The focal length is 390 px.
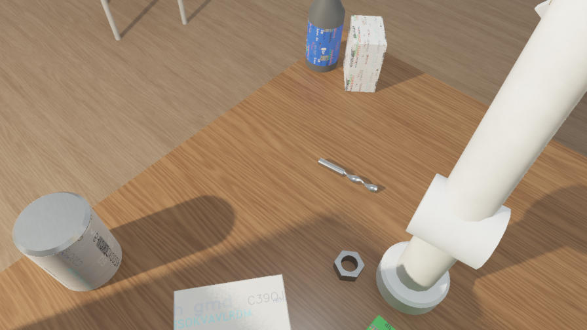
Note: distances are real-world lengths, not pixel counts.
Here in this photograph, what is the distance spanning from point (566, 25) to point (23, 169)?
1912 mm

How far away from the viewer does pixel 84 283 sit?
17.38 inches

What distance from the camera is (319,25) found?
633 millimetres

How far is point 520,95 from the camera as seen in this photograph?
0.263 metres

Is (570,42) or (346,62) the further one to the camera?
(346,62)

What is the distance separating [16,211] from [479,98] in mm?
2144

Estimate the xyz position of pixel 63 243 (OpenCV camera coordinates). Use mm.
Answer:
(-224, 76, 380)

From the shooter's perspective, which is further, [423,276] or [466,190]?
[423,276]

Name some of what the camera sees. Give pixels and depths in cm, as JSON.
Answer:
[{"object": "box", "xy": [364, 53], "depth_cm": 61.6}, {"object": "nut", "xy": [350, 258], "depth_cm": 48.7}, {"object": "can", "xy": [67, 241], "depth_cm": 38.2}]

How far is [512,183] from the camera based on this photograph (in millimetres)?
298

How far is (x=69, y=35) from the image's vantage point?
2.179m

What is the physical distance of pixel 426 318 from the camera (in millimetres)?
456

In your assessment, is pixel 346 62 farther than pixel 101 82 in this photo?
No

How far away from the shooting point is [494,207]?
1.028ft

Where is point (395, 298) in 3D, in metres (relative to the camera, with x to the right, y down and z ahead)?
(0.115, 0.151, 0.441)

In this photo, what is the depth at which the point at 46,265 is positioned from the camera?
39.4 cm

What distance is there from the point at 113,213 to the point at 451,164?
490 millimetres

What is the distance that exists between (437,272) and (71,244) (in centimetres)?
36.4
